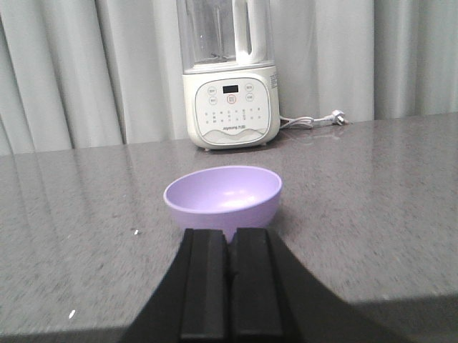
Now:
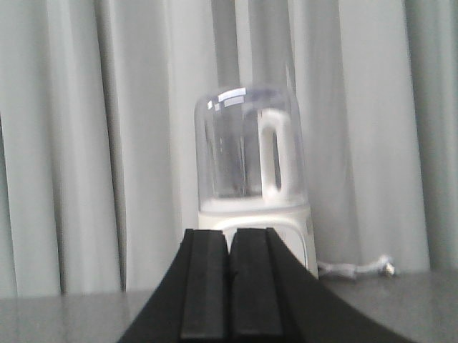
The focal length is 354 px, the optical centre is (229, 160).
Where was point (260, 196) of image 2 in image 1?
[234, 59]
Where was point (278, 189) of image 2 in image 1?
[249, 52]
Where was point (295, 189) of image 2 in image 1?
[263, 51]
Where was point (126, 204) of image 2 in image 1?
[119, 71]
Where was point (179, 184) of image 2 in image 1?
[164, 54]
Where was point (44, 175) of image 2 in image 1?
[42, 46]
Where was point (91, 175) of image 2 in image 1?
[85, 45]
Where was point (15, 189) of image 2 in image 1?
[18, 58]
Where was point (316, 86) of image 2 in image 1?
out of view
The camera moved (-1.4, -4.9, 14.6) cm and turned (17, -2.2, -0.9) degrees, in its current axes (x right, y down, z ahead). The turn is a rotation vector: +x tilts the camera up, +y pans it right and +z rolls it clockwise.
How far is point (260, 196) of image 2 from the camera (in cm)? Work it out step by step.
In image 1: (234, 59)
Lens distortion: small
With the camera's turn undone = (234, 59) rotated by (-17, 2.2, 0.9) degrees = (248, 167)
Disparity in y = 167 - 196 = -29 px
Pixels from centre = 167 - 160 = 7 px
Depth = (focal length * move down - pixels from centre * move ahead) / disparity = (354 * (-4.9) - 7 * 14.6) / (-29) = (-1734.6 - 102.2) / (-29) = -1836.8 / (-29) = 63.3 cm
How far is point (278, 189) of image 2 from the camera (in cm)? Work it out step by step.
In image 1: (249, 52)
Lens distortion: small
With the camera's turn undone = (249, 52) rotated by (-17, 2.2, 0.9) degrees = (262, 160)
Disparity in y = 160 - 189 = -29 px
Pixels from centre = 160 - 160 = 0 px
Depth = (focal length * move down - pixels from centre * move ahead) / disparity = (354 * (-4.9) - 0 * 14.6) / (-29) = (-1734.6 - 0) / (-29) = -1734.6 / (-29) = 59.8 cm
